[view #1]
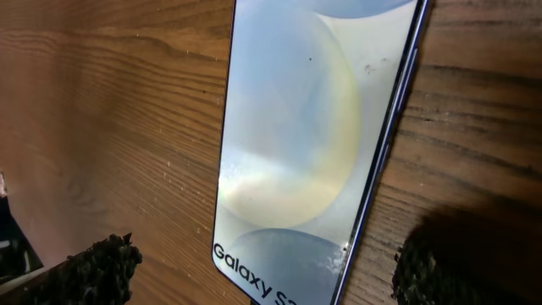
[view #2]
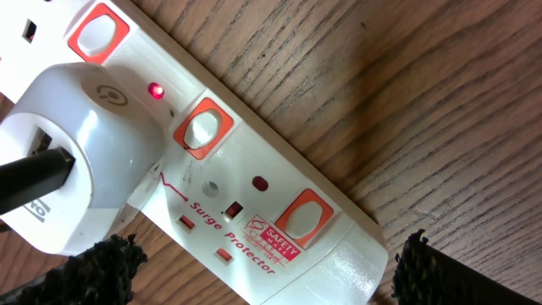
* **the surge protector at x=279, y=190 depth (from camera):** 11.1 cm
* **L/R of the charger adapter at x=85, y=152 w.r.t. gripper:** left
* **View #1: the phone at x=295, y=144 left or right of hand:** right
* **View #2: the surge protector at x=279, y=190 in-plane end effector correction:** right 0.5 cm / up 1.0 cm
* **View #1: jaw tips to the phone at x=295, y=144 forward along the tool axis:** 3.0 cm
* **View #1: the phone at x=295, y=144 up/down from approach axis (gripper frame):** up 2.7 cm
